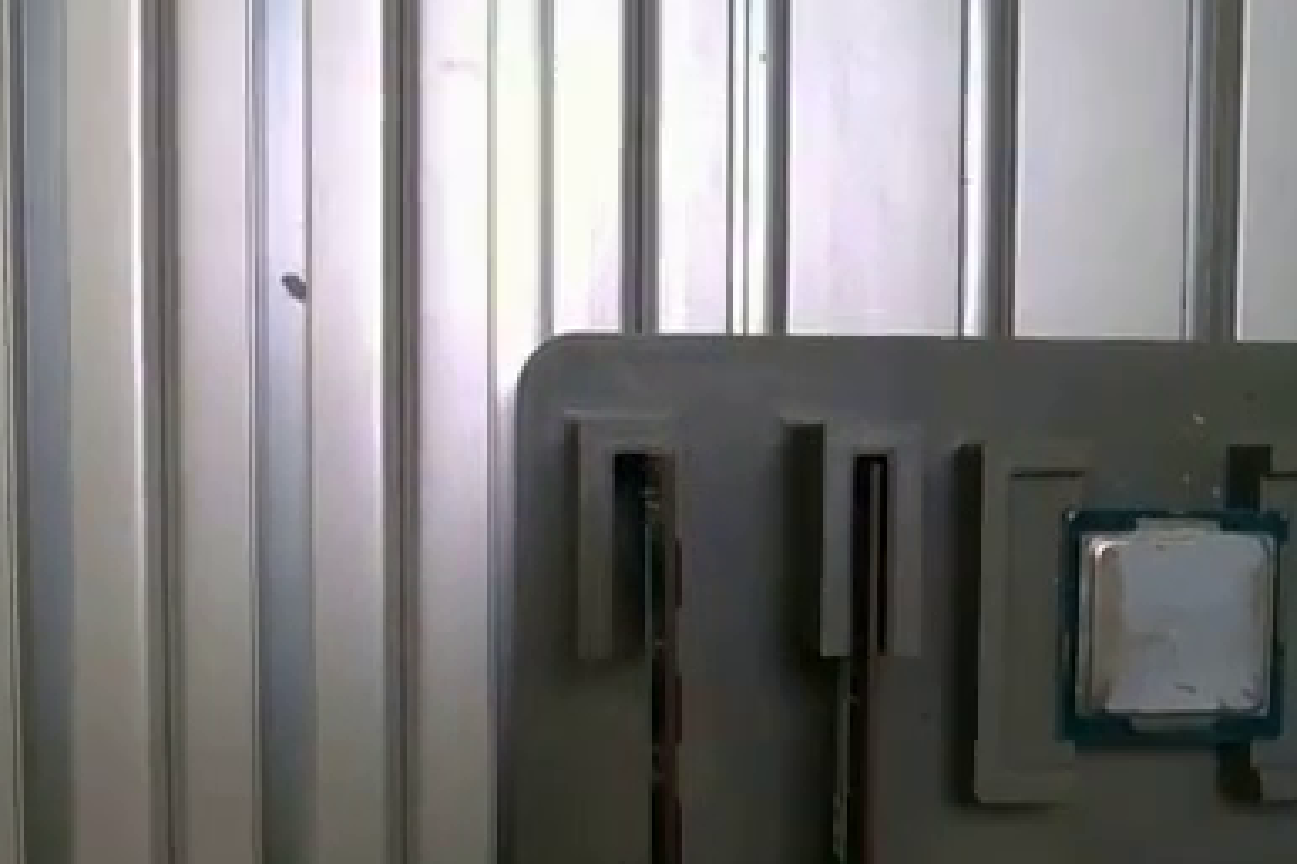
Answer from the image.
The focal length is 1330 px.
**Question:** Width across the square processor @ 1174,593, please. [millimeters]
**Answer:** ~34 mm.

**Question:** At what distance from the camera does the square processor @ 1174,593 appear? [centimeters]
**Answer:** ~20.7 cm.

